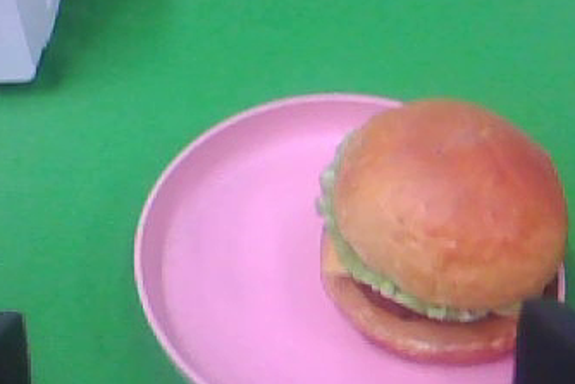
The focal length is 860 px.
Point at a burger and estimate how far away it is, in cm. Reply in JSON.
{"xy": [443, 205], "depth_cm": 33.9}
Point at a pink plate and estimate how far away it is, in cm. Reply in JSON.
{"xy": [240, 312], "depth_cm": 42.1}
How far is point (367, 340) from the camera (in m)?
0.402
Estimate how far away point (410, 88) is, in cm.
54.2
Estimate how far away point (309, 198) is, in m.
0.465
